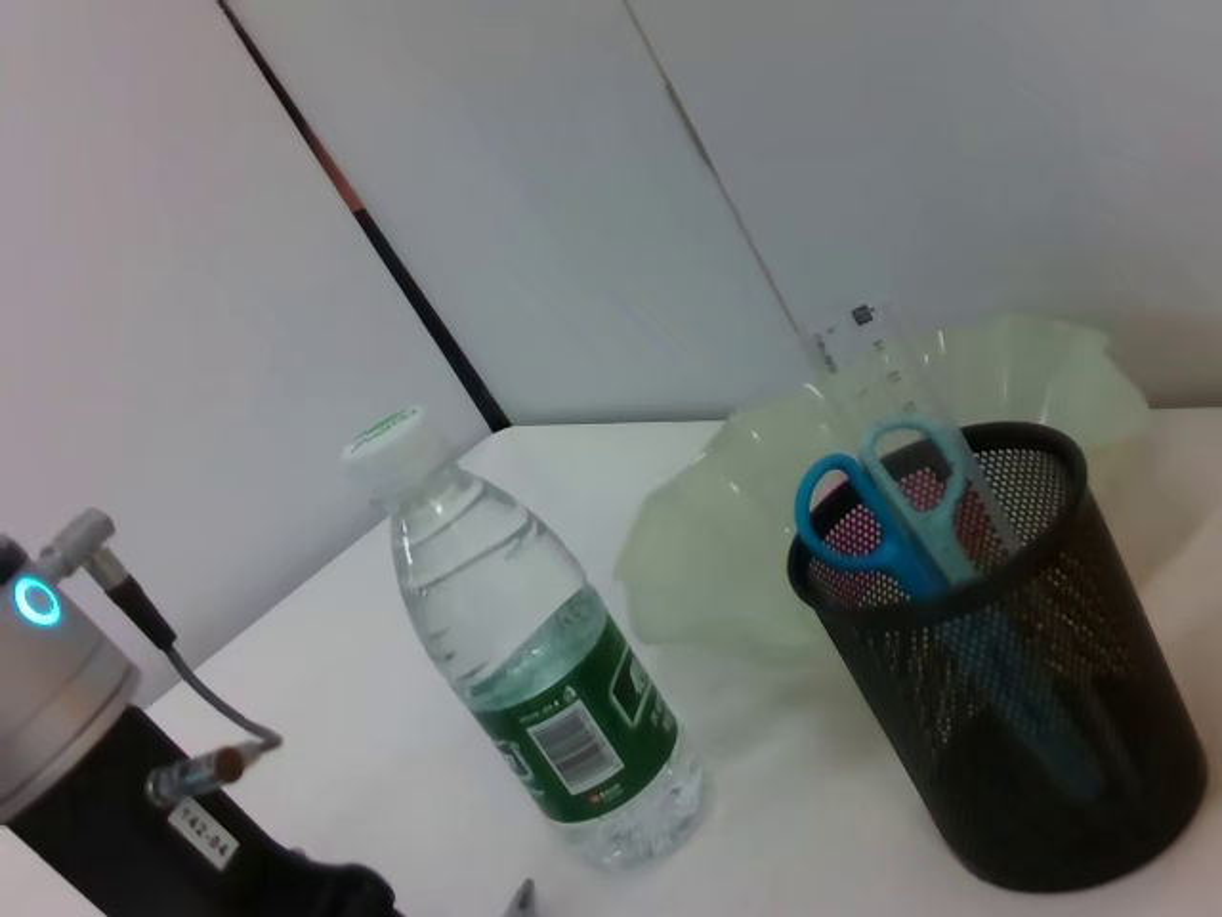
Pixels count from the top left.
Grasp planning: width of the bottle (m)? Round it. Looks like 0.06 m.
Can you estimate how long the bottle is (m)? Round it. About 0.18 m, I think.
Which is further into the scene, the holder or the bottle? The bottle is the farther one.
